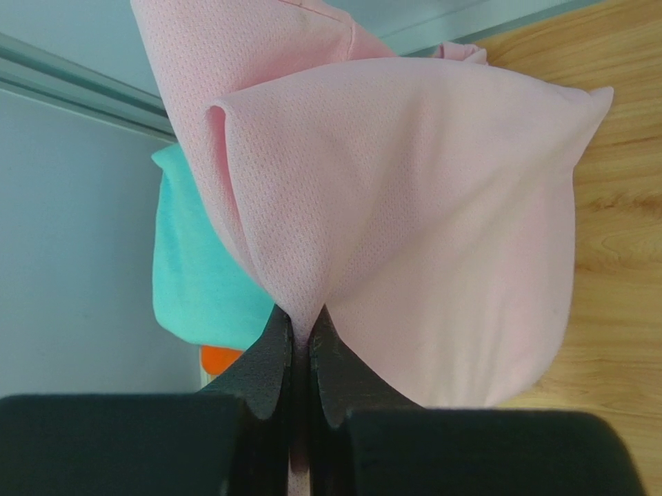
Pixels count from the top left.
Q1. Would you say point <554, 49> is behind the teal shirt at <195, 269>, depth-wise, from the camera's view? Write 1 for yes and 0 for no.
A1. 0

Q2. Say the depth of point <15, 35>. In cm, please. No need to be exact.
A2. 33 cm.

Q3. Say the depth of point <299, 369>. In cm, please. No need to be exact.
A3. 9 cm.

